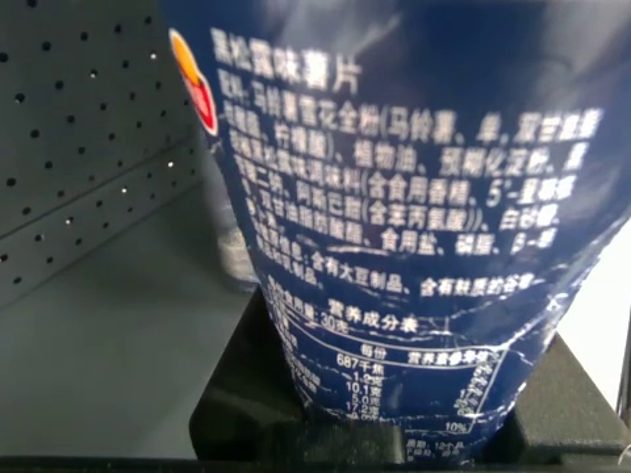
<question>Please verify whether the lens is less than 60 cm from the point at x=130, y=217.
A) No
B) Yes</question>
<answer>B</answer>
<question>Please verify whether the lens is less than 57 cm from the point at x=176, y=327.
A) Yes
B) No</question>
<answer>A</answer>
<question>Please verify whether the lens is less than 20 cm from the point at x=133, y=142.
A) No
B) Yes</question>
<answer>A</answer>
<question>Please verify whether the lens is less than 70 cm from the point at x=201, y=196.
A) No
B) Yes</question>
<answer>B</answer>
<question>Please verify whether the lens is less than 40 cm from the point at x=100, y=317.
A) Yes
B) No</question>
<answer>A</answer>
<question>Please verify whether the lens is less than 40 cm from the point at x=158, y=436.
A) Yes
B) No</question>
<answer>A</answer>
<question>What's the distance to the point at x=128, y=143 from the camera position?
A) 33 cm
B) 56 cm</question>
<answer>A</answer>
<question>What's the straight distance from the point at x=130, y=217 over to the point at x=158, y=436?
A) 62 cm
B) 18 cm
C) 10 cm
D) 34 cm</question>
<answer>B</answer>
